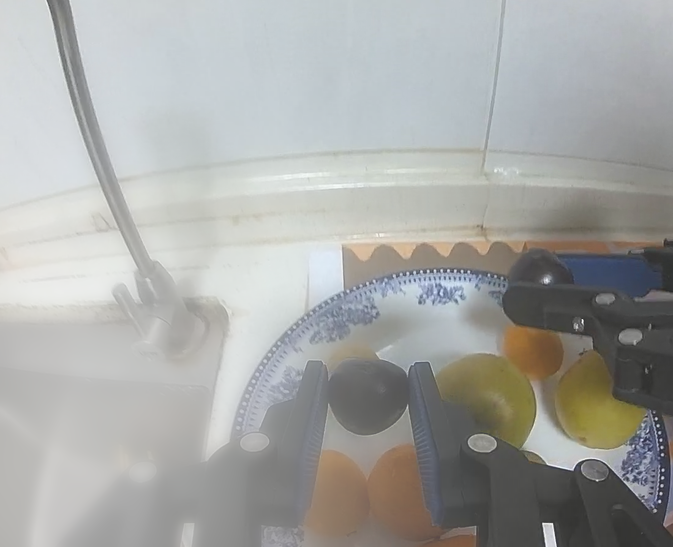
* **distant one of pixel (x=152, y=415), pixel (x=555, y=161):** pixel (x=555, y=161)
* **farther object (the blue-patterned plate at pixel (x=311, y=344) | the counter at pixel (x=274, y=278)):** counter
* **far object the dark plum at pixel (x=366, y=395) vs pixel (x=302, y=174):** pixel (x=302, y=174)
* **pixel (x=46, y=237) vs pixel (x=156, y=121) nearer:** pixel (x=156, y=121)
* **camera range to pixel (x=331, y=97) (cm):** 22.3
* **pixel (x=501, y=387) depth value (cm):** 13.0
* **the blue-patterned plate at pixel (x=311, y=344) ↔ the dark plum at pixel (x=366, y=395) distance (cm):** 8.7
